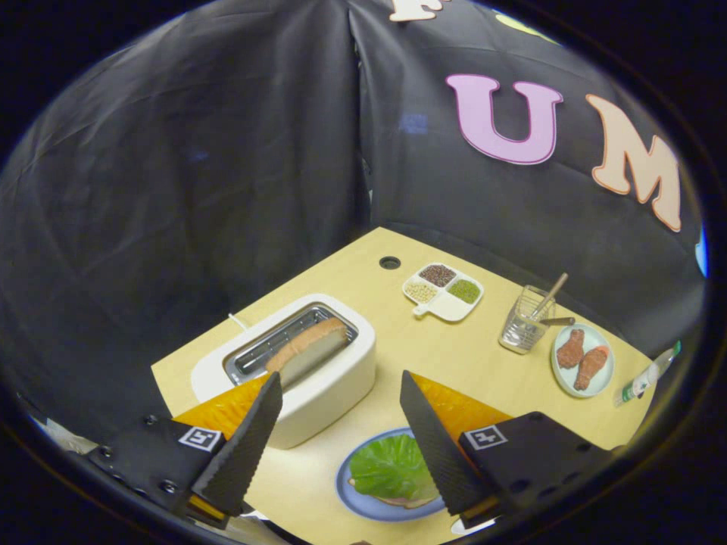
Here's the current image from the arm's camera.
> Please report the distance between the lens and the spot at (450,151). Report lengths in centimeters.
59.6 centimeters
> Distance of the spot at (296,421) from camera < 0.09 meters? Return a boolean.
false
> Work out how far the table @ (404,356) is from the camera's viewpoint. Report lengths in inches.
16.3 inches
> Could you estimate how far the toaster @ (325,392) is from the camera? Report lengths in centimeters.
21.1 centimeters
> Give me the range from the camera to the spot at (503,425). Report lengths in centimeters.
6.4 centimeters
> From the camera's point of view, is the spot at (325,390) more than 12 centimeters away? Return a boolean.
true
